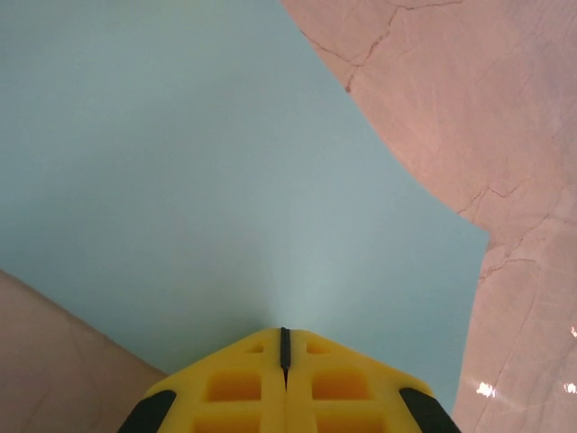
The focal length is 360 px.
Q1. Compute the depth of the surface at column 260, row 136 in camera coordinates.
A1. 9.6 centimeters

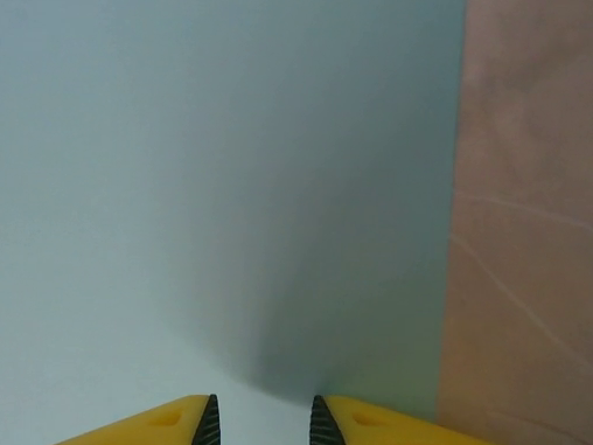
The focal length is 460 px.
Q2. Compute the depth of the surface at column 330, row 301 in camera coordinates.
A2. 8.4 centimeters

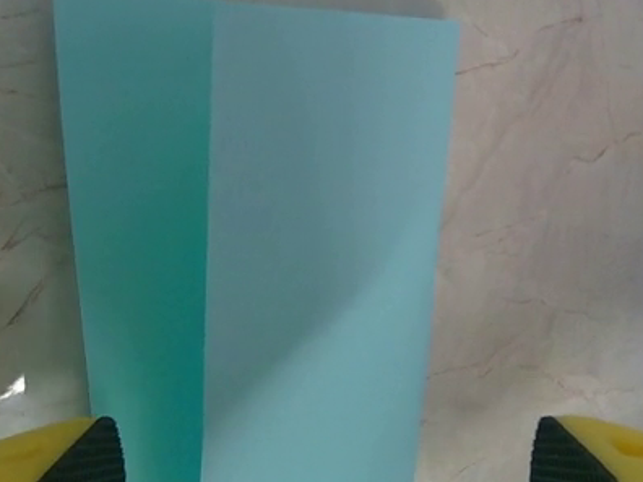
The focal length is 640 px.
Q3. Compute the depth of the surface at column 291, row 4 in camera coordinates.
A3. 11.8 centimeters

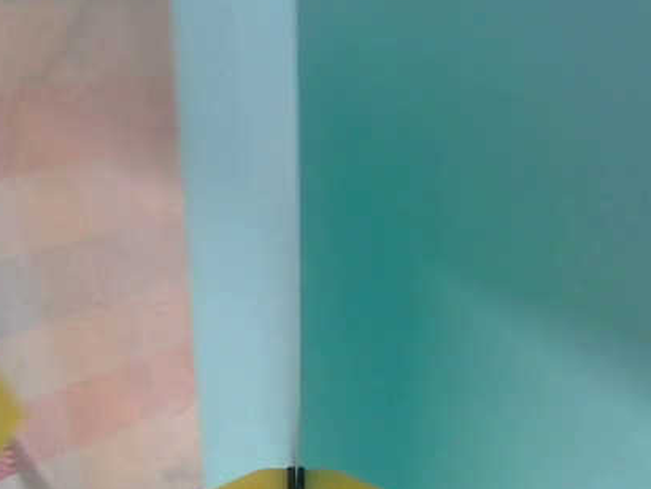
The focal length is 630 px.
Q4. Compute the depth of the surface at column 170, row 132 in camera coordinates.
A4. 19.1 centimeters

